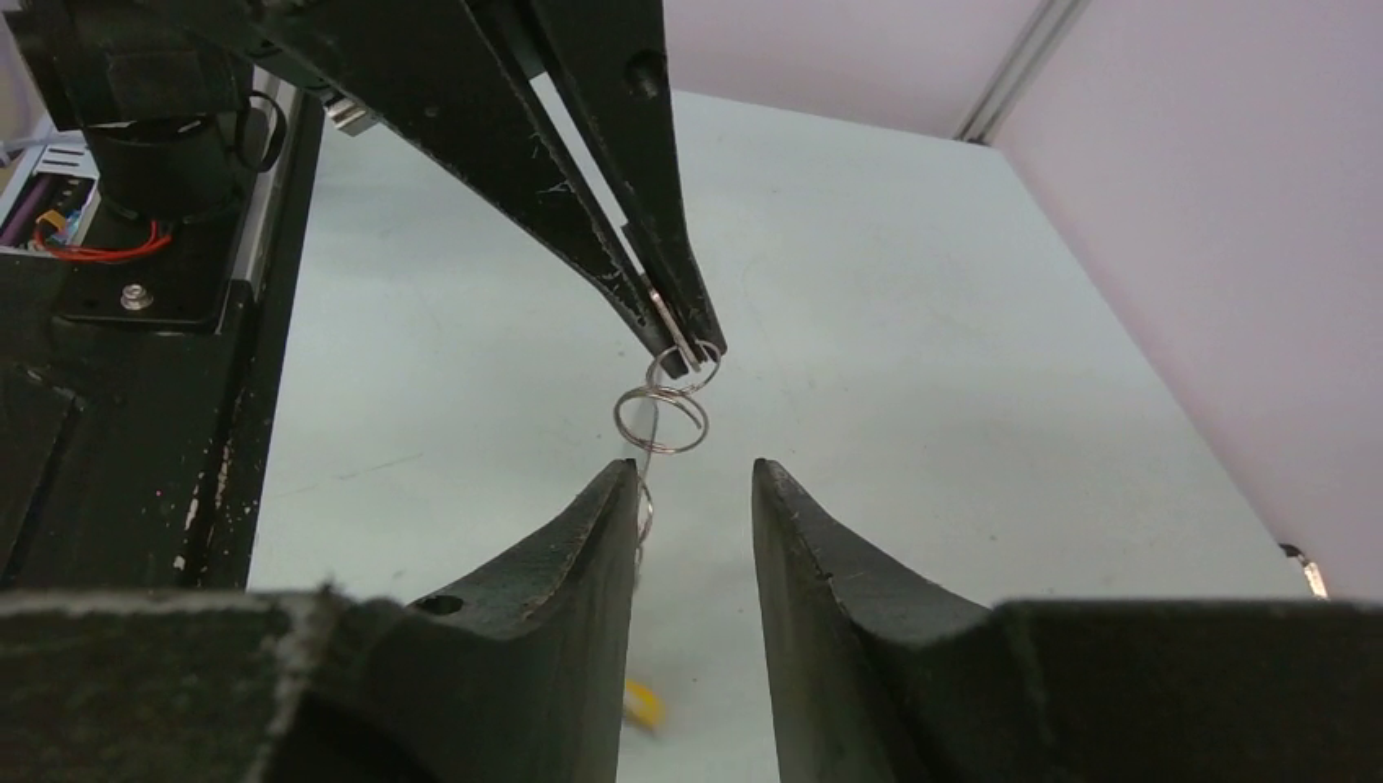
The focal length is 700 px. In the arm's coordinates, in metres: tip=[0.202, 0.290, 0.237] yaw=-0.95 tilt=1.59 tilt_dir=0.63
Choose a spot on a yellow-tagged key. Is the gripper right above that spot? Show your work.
Yellow-tagged key: at (641, 702)
Going straight down, the gripper lands at: (545, 745)
Error right in the image ≈ 0.043 m
Error up in the image ≈ 0.022 m
Image right, in the arm's axes = (cos(yaw), sin(yaw)) = (cos(-0.95), sin(-0.95)) = (0.582, -0.813)
Image up, in the arm's axes = (-sin(yaw), cos(yaw)) = (0.813, 0.582)
Move = error right × image right + error up × image up = 0.043 × (0.582, -0.813) + 0.022 × (0.813, 0.582) = (0.043, -0.022) m
Target = tip + move = (0.202, 0.290) + (0.043, -0.022) = (0.245, 0.268) m
Length of the move = √(0.043² + (-0.022)²) = 0.048 m
Lined up (within 0.02 m)? 0.048 ≥ 0.02, so no
